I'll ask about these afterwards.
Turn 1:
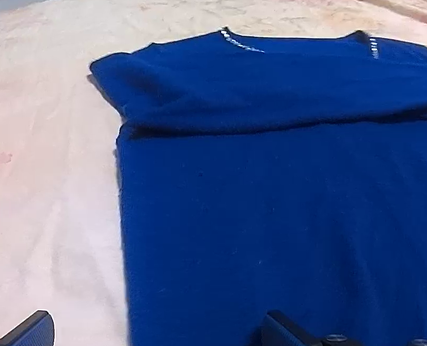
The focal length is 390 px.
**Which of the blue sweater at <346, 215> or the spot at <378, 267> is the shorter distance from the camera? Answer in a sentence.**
Comparing the blue sweater at <346, 215> and the spot at <378, 267>, the smaller distance from the camera belongs to the spot at <378, 267>.

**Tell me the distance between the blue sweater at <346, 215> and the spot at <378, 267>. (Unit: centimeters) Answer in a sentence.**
Between the blue sweater at <346, 215> and the spot at <378, 267>, the distance is 4.0 cm.

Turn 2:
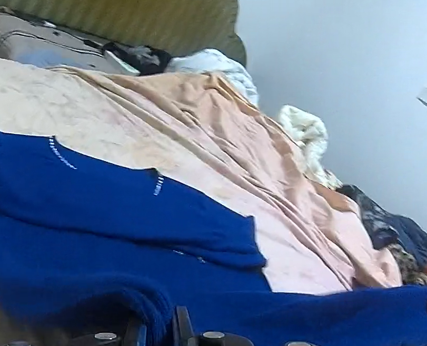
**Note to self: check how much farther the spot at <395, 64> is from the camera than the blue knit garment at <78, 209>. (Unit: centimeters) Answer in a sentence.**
Taking the blue knit garment at <78, 209> as the reference, the spot at <395, 64> is farther away by 172.7 cm.

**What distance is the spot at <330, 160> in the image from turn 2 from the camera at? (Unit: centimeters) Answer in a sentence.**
In camera coordinates, the spot at <330, 160> in the image from turn 2 has a depth of 237.9 cm.

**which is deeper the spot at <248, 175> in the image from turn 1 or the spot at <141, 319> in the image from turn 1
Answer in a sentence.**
Measured from the camera, the farther of the spot at <248, 175> in the image from turn 1 and the spot at <141, 319> in the image from turn 1 is the spot at <248, 175> in the image from turn 1.

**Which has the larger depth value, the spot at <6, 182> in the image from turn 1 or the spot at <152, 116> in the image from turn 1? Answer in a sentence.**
Between the spot at <6, 182> in the image from turn 1 and the spot at <152, 116> in the image from turn 1, the greater distance from the camera belongs to the spot at <152, 116> in the image from turn 1.

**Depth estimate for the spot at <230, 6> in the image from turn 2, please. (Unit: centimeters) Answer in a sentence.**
The spot at <230, 6> in the image from turn 2 is at a depth of 217.4 cm.

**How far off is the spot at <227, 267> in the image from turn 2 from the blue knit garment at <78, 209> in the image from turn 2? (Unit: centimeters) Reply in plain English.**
Straight-line distance, the blue knit garment at <78, 209> in the image from turn 2 to the spot at <227, 267> in the image from turn 2: 21.4 cm.

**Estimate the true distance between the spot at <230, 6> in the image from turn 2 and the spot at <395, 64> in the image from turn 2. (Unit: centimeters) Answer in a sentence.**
The segment joining the spot at <230, 6> in the image from turn 2 and the spot at <395, 64> in the image from turn 2 has a length of 103.3 cm.

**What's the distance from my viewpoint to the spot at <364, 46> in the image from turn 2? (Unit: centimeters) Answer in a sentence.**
The spot at <364, 46> in the image from turn 2 has a depth from the camera of 228.0 cm.

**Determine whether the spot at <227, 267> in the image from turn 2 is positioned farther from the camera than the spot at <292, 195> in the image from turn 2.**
No.

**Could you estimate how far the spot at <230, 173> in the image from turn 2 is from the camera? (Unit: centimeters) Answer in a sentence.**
The distance between the lens and the spot at <230, 173> in the image from turn 2 is 82.1 cm.

